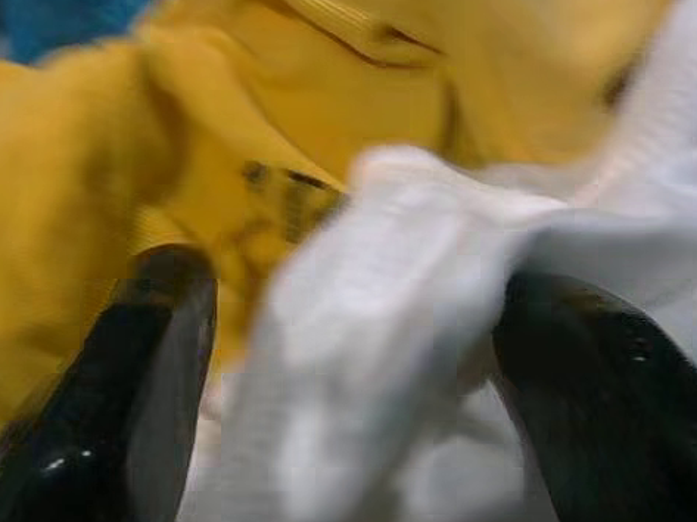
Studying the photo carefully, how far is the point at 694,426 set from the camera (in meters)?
0.063

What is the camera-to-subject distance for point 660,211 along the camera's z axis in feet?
0.349

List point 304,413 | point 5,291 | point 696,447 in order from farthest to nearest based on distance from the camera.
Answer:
1. point 5,291
2. point 304,413
3. point 696,447

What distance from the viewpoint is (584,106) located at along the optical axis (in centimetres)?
14.0

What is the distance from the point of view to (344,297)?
92mm

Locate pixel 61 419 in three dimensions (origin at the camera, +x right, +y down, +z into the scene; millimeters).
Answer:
(-29, 16, 59)

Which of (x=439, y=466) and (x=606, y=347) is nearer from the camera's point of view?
(x=606, y=347)

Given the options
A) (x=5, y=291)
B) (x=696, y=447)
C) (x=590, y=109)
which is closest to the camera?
(x=696, y=447)

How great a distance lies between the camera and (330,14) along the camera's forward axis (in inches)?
5.49

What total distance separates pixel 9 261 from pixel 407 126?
92mm

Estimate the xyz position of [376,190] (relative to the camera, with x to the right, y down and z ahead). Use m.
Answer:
(0.005, -0.012, 0.107)

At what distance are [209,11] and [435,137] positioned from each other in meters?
0.065

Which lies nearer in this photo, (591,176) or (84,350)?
(84,350)

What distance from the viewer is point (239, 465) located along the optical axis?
8.5cm

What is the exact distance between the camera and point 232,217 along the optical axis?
0.469 feet

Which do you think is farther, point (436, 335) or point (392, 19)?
point (392, 19)

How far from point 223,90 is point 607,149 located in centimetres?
9.0

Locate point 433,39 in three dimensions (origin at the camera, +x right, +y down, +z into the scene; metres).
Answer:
(0.020, -0.051, 0.138)

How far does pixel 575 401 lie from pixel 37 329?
0.099m

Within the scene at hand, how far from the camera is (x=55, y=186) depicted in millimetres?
123

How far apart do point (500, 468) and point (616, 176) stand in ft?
0.219

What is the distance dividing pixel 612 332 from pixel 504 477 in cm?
3.4

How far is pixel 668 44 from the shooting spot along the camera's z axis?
5.81 inches
